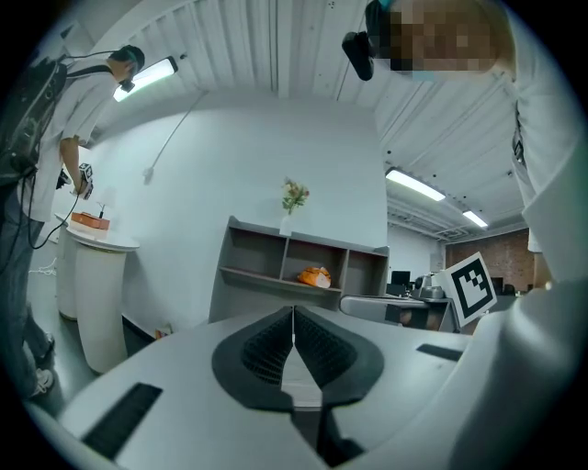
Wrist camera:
[INFO] nearer item, pixel [288, 274] vs pixel [411, 263]: Pixel [288, 274].
[INFO] pixel [217, 116] or pixel [390, 279] in front: Pixel [217, 116].
[INFO] farther target (pixel [235, 193], pixel [423, 254]): Pixel [423, 254].
[INFO] pixel [385, 123] distance from viewpoint: 127 cm.
[INFO] Euclidean pixel [411, 263]–pixel [288, 274]: 478 cm.
